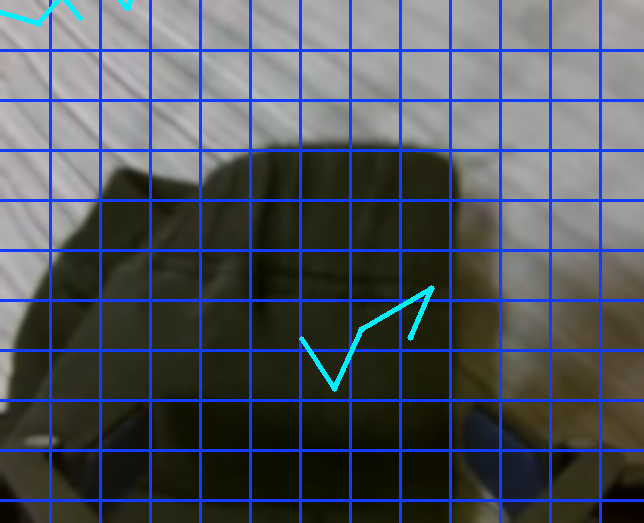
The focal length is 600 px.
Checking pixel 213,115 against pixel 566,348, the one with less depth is pixel 566,348.
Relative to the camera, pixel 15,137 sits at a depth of 11.7 in.
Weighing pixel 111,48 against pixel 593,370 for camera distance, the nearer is pixel 593,370.
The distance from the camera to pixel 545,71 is 8.5 in.
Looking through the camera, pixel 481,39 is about 8.8 in away.
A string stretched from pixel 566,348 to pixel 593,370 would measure 0.5 in.
